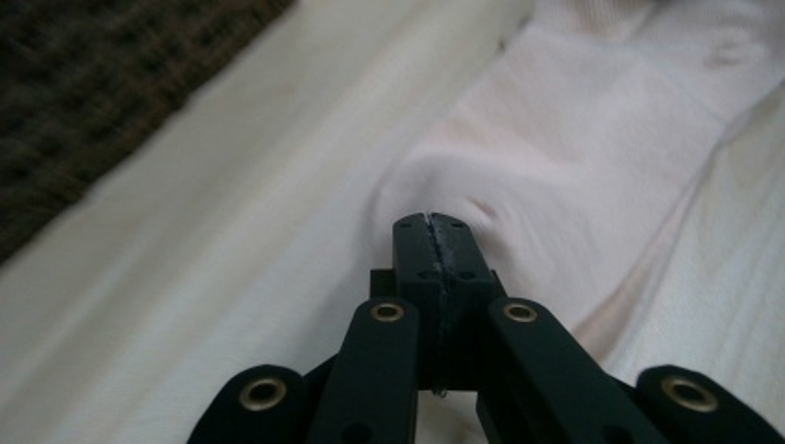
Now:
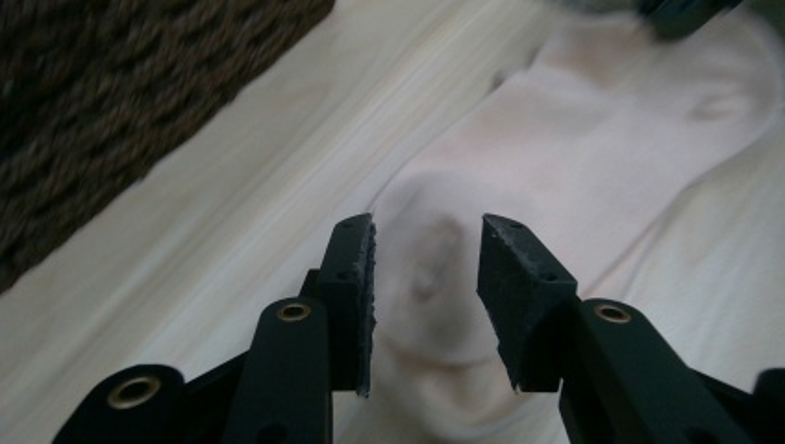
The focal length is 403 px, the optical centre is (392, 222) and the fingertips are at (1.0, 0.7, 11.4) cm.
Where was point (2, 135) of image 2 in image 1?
out of view
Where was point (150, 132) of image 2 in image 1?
[85, 149]
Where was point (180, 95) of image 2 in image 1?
[118, 105]
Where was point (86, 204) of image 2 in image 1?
[16, 235]
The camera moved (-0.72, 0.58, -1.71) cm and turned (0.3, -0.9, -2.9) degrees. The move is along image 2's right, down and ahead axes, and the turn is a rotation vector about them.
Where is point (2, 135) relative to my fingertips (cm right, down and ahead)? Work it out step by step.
In image 1: out of view, so can't triangulate
Depth: about 12.0 cm
Right of the camera = (x - centre x) * depth / focal length = (2 - 392) * 12.0 / 403 = -11.6 cm
Down from the camera = (y - centre y) * depth / focal length = (135 - 222) * 12.0 / 403 = -2.6 cm
From the fingertips = (right, down, depth) - fingertips = (-11.6, -2.6, 12.0) - (1.0, 0.7, 11.4) = (-12.6, -3.3, 0.6) cm
Would closing now pinch that exact spot? no
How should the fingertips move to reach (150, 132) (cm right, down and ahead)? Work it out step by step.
In image 1: (85, 149)
Lens distortion: small
With the camera's turn undone = (85, 149) rotated by (-0.3, 0.9, 2.9) degrees = (99, 137)
Shift in x = 99 - 150 = -51 px
Pixels from centre = 99 - 392 = -293 px
Depth = (focal length * move right - pixels from centre * move ahead) / shift = (403 * (-0.72) - (-293) * (-1.71)) / (-51) = (-290.16 - 501.03) / (-51) = -791.19 / (-51) = 15.5 cm
Right of the camera = (x - centre x) * depth / focal length = (150 - 392) * 15.5 / 403 = -9.3 cm
Down from the camera = (y - centre y) * depth / focal length = (132 - 222) * 15.5 / 403 = -3.5 cm
From the fingertips = (right, down, depth) - fingertips = (-9.3, -3.5, 15.5) - (1.0, 0.7, 11.4) = (-10.3, -4.2, 4.1) cm
Would closing now pinch that exact spot? no
